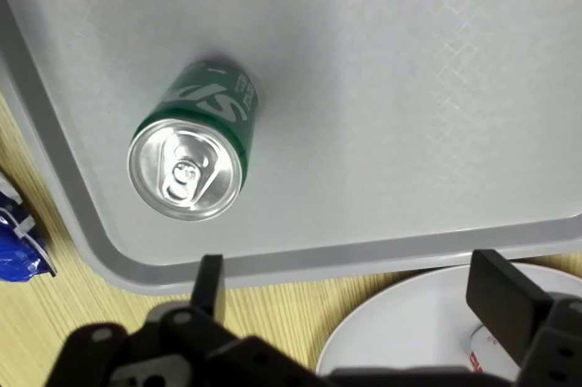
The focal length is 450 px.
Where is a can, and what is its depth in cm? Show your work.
Pixel: (192, 139)
Edge pixels: (136, 129), (250, 148)
Span in pixels = sqrt((250 - 136)^2 + (148 - 129)^2) = 116 px
True span: about 5.2 cm
Depth = focal length * true span / span in pixels = 450 * 5.2 / 116 = 20.2 cm
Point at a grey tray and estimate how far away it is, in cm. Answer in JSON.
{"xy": [455, 132], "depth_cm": 30.1}
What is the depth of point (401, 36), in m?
0.272
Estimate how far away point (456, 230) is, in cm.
33.9
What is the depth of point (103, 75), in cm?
29.6
